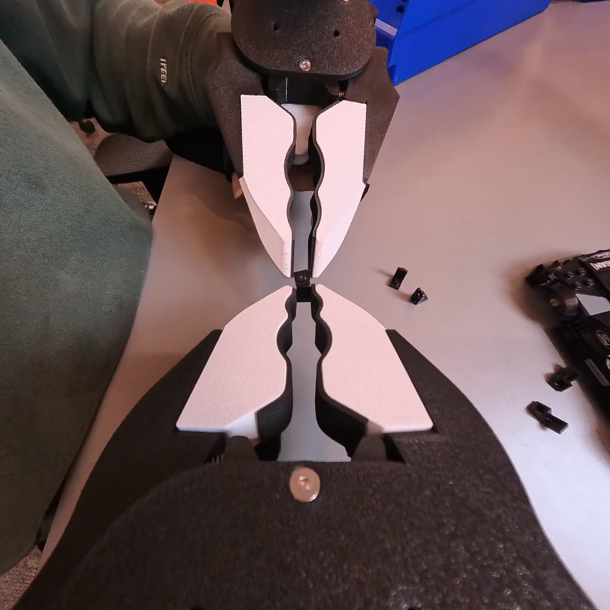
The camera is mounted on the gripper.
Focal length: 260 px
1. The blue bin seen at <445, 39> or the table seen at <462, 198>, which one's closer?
the table
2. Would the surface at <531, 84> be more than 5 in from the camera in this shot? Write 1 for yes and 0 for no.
1
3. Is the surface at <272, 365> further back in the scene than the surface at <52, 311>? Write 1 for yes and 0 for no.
0
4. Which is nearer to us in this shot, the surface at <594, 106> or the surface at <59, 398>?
the surface at <59, 398>
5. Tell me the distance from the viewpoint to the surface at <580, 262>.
6.8 in
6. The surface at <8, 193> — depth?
5.9 in
